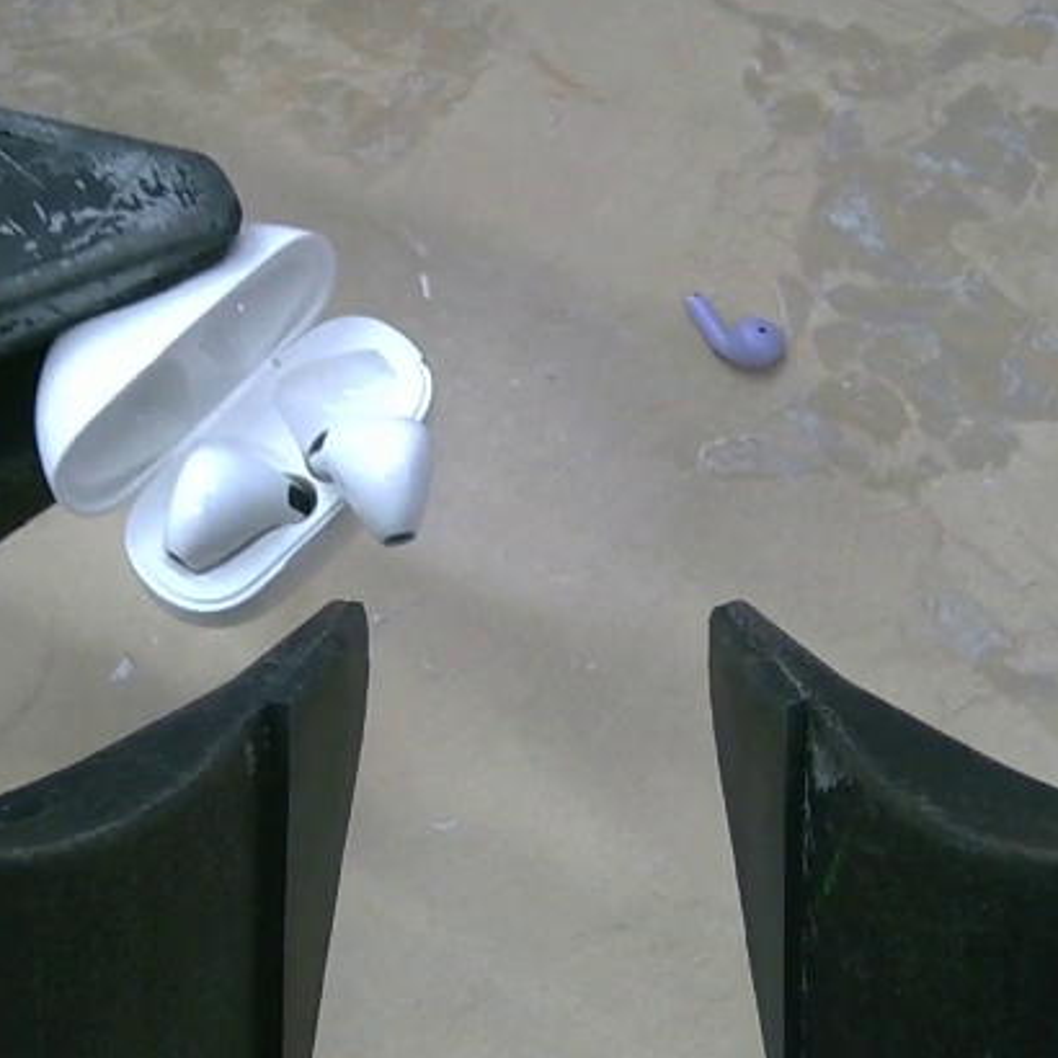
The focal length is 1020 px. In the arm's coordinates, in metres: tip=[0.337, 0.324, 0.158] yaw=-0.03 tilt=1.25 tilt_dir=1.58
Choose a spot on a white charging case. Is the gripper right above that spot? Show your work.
White charging case: at (228, 349)
Spot straight below the gripper: (599, 747)
Offset right in the image ≈ -0.036 m
Offset up in the image ≈ 0.028 m
Image right, in the arm's axes = (cos(yaw), sin(yaw)) = (cos(-0.03), sin(-0.03)) = (1.000, -0.030)
Image up, in the arm's axes = (-sin(yaw), cos(yaw)) = (0.030, 1.000)
Move = offset right × image right + offset up × image up = -0.036 × (1.000, -0.030) + 0.028 × (0.030, 1.000) = (-0.035, 0.029) m
Target = tip + move = (0.337, 0.324) + (-0.035, 0.029) = (0.302, 0.353) m
Length of the move = √((-0.035)² + 0.029²) = 0.045 m
Lined up (within 0.02 m)? 0.045 ≥ 0.02, so no
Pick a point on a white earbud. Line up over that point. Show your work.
White earbud: at (233, 496)
Spot straight below the gripper: (599, 747)
Offset right in the image ≈ -0.034 m
Offset up in the image ≈ 0.009 m
Image right, in the arm's axes = (cos(yaw), sin(yaw)) = (cos(-0.03), sin(-0.03)) = (1.000, -0.030)
Image up, in the arm's axes = (-sin(yaw), cos(yaw)) = (0.030, 1.000)
Move = offset right × image right + offset up × image up = -0.034 × (1.000, -0.030) + 0.009 × (0.030, 1.000) = (-0.034, 0.010) m
Target = tip + move = (0.337, 0.324) + (-0.034, 0.010) = (0.303, 0.334) m
Length of the move = √((-0.034)² + 0.010²) = 0.035 m
Lined up to begin with (within 0.02 m)? 0.035 ≥ 0.02, so no
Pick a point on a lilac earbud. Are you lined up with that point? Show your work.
Lilac earbud: at (754, 347)
Spot straight below the gripper: (599, 747)
Offset right in the image ≈ 0.050 m
Offset up in the image ≈ 0.115 m
Image right, in the arm's axes = (cos(yaw), sin(yaw)) = (cos(-0.03), sin(-0.03)) = (1.000, -0.030)
Image up, in the arm's axes = (-sin(yaw), cos(yaw)) = (0.030, 1.000)
Move = offset right × image right + offset up × image up = 0.050 × (1.000, -0.030) + 0.115 × (0.030, 1.000) = (0.053, 0.114) m
Target = tip + move = (0.337, 0.324) + (0.053, 0.114) = (0.390, 0.438) m
Length of the move = √(0.053² + 0.114²) = 0.126 m
Lined up (within 0.02 m)? 0.126 ≥ 0.02, so no
